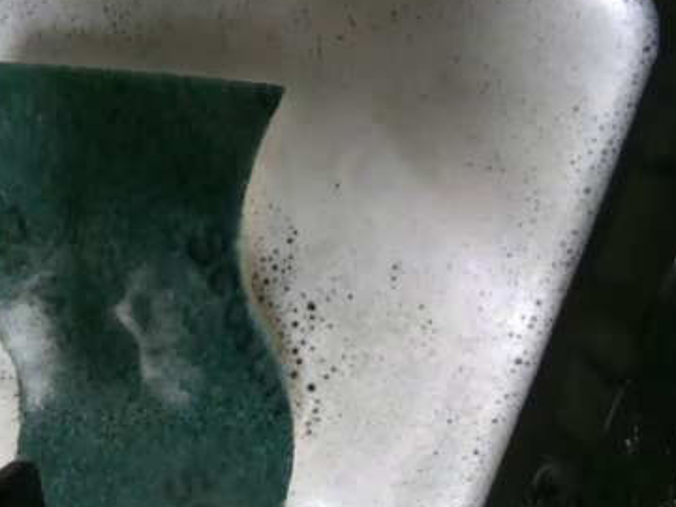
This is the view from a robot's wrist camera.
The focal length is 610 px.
farther from camera: the surface at column 53, row 85 or the surface at column 522, row 399?

The surface at column 522, row 399

If I'm looking through this camera, how far away is the surface at column 459, row 245?

16.8 centimeters

Determine the distance from the surface at column 620, row 42 to the surface at column 53, row 85.

14.2 centimeters

Is it the case that the surface at column 201, row 183 is closer to the camera than the surface at column 620, row 42? Answer yes or no.

Yes

Distance between the surface at column 201, row 183 and the surface at column 522, row 77 please

9.0 centimeters

In this picture, how far from the camera is the surface at column 522, row 77?

16.6 centimeters

